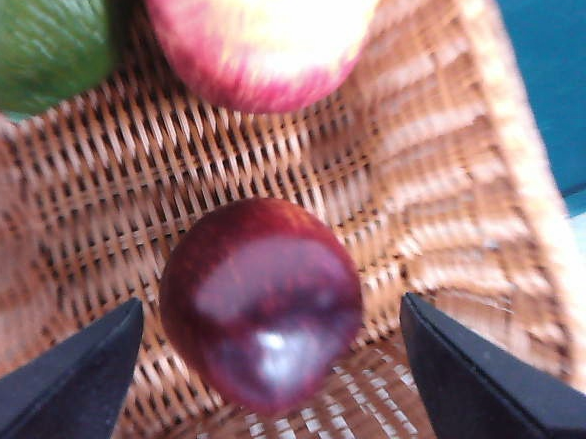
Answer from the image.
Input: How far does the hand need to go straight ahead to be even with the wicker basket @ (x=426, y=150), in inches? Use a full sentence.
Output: Only counting the approach direction, the wicker basket is forward of the fingertip plane by 2.2in.
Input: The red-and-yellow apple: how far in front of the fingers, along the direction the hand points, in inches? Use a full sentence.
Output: To be level with the red-and-yellow apple, the gripper must still advance 0.9in.
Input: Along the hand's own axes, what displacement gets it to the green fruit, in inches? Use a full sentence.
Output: From the current fingertip position, the green fruit is reached by moving 2.7in left, 2.8in up and 1.2in forward.
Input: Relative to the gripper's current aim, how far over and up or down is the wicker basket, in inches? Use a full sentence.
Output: In the wrist camera view, aligning the jaws with the wicker basket takes a move of 2.1in right and 1.2in up.
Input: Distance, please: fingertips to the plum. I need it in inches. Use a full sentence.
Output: From the fingertips, the distance to the plum comes to 0.2in.
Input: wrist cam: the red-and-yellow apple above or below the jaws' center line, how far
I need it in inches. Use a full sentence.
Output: The TCP, moving up or down in the tool frame to center on the red-and-yellow apple, needs to go 2.8in up.
